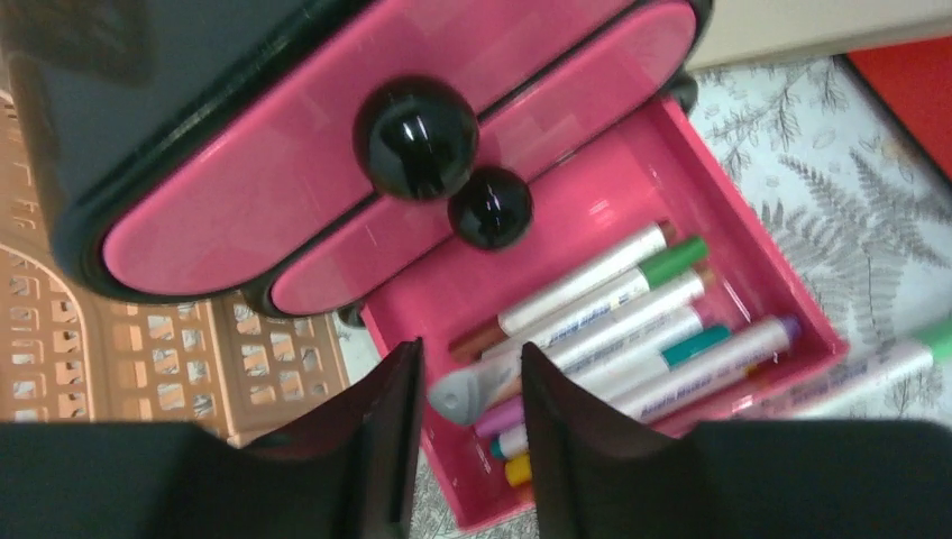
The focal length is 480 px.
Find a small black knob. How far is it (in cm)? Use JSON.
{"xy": [418, 126], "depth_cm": 10.9}
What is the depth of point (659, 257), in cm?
21.8
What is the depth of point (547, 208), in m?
0.247
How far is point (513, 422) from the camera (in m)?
0.232
